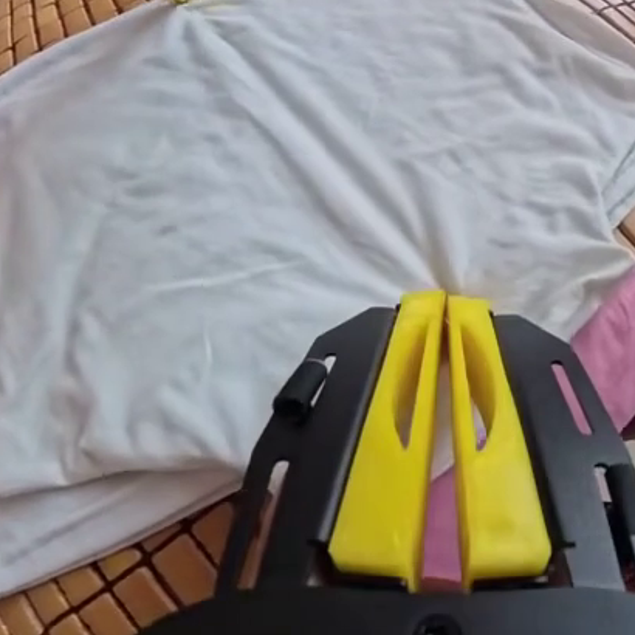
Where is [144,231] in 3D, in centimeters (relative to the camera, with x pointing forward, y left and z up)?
(21.6, 8.9, 4.1)

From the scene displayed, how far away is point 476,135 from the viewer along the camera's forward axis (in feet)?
0.70

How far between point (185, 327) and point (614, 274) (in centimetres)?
20.7

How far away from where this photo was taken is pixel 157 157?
231mm

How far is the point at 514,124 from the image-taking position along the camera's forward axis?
8.44 inches

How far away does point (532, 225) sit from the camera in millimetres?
193

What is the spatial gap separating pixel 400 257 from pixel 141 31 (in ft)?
0.87

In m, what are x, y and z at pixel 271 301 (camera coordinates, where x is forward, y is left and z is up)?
(0.195, 0.020, 0.007)

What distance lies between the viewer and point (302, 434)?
0.276 feet

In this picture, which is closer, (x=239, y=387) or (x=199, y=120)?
(x=239, y=387)

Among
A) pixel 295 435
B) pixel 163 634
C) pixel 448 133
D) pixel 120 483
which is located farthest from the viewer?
pixel 448 133

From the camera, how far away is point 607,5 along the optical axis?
0.855 feet

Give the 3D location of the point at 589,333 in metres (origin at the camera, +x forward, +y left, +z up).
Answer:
(0.181, -0.129, -0.009)

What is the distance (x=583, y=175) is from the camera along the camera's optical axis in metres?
0.20

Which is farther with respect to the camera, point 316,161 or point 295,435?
point 316,161

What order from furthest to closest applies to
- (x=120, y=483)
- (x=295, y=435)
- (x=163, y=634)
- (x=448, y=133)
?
(x=448, y=133) → (x=120, y=483) → (x=295, y=435) → (x=163, y=634)

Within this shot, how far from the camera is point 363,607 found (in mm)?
52

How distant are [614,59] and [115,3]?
40.9 cm

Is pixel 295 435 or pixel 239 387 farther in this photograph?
pixel 239 387

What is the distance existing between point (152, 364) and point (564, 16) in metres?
0.36

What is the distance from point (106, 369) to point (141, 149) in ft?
0.40

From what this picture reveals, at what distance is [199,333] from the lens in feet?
0.64

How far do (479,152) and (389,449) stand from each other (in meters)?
0.19
